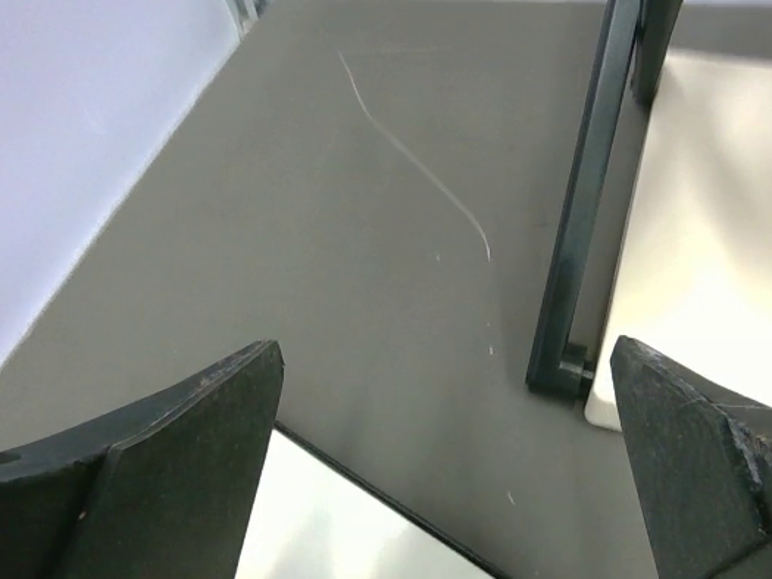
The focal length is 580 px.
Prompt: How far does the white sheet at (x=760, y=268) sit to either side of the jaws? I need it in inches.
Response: 5.6 inches right

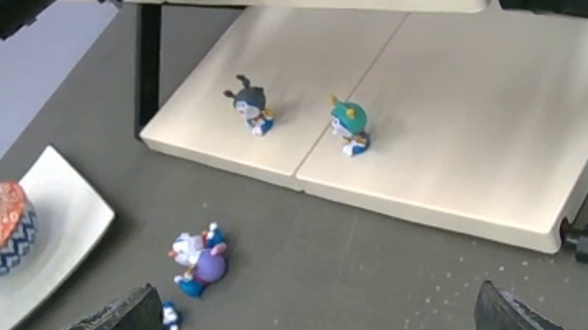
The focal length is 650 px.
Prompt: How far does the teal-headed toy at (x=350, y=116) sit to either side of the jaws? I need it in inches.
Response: 0.7 inches right

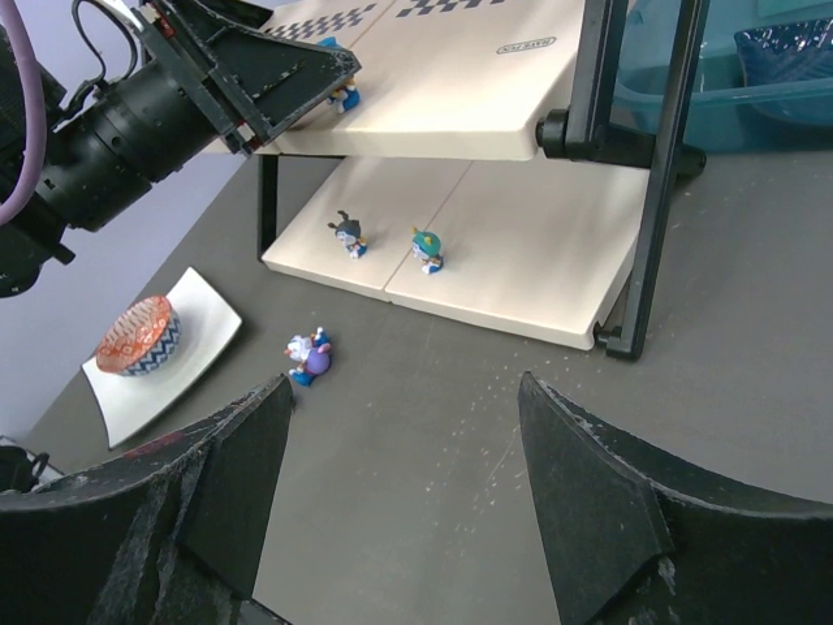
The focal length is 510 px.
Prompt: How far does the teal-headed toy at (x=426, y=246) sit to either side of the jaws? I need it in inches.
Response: 0.6 inches right

